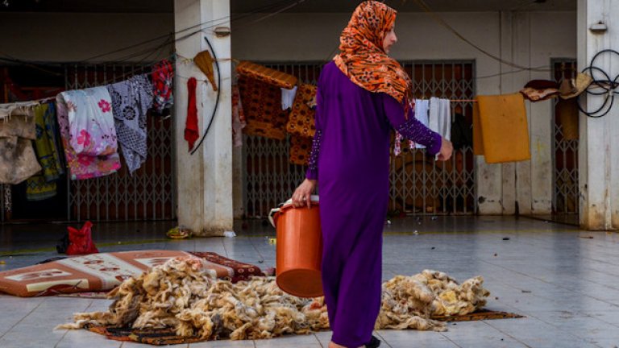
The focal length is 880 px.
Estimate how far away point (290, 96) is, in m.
11.930
